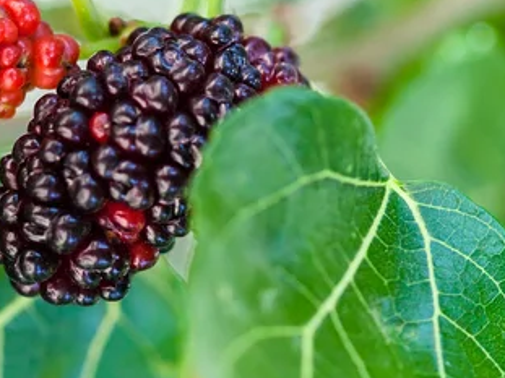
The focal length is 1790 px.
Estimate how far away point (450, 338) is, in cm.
11.2
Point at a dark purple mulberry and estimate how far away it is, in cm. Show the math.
Position in the image: (122, 158)
Endpoints: (12, 281), (239, 21)
Apparent size = √((239 − 12)² + (281 − 21)²) = 345 px
True size ≈ 2.2 cm
Distance = focal length × true size / apparent size = 1790 × 2.2 / 345 = 11.4 cm
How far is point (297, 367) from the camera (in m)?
0.10
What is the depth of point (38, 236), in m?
0.12
